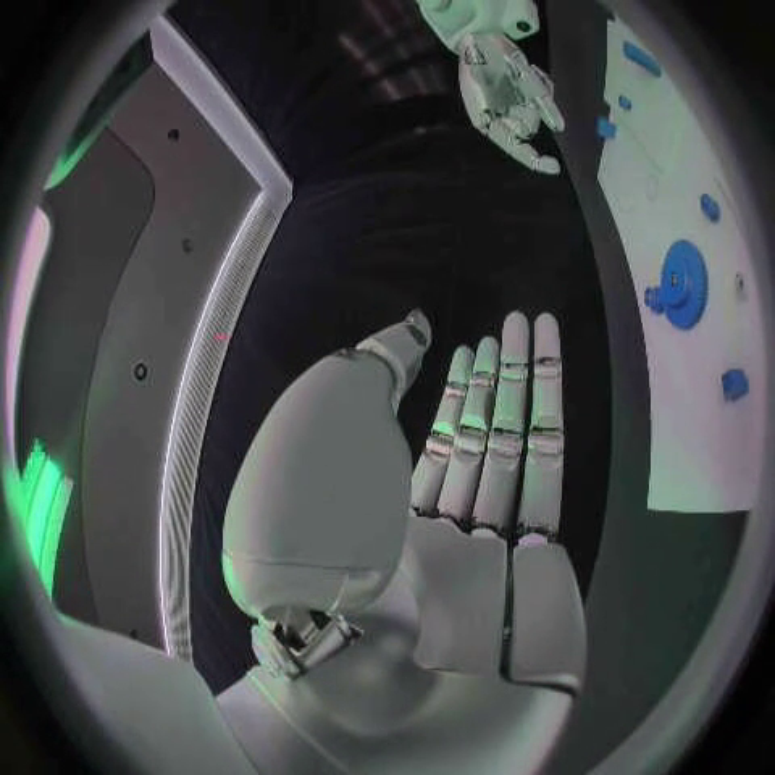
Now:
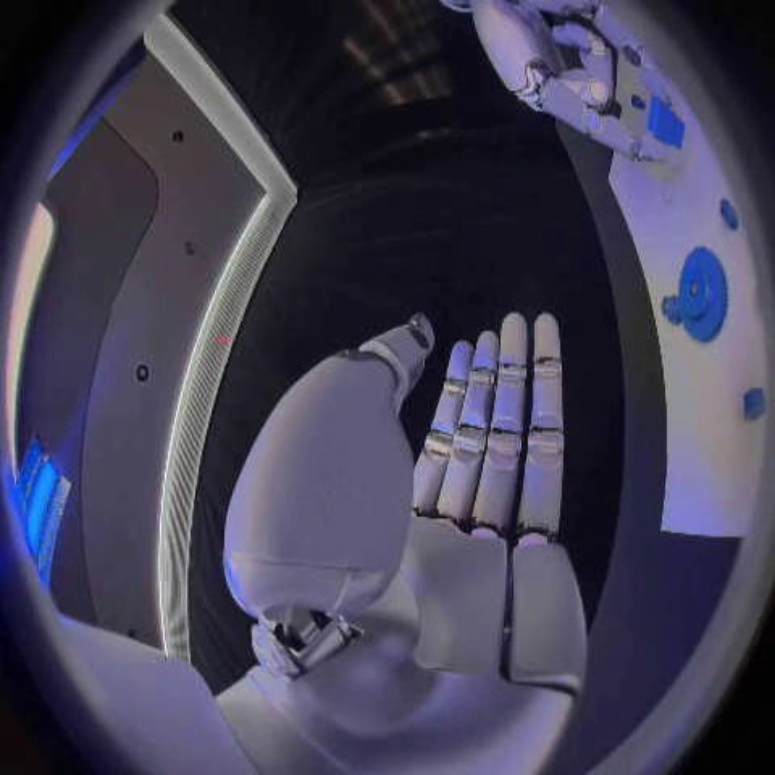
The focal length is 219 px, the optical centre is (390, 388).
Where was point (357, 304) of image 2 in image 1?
[355, 301]
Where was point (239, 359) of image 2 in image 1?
[237, 356]
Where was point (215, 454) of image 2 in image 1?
[214, 452]
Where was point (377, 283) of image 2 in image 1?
[374, 280]
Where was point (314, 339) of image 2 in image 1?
[311, 336]
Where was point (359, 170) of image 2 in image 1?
[355, 166]
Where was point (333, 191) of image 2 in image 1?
[329, 187]
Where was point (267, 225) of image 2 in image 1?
[262, 222]
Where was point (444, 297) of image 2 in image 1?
[441, 294]
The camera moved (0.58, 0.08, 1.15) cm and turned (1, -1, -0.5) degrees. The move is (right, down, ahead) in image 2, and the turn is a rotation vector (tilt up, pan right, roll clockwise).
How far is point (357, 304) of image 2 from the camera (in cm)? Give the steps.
In image 1: (355, 301)
Lens distortion: too large to triangulate
Depth ≈ 83.0 cm
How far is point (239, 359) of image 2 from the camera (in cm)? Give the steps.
In image 1: (237, 356)
Lens distortion: too large to triangulate
Depth ≈ 110.0 cm
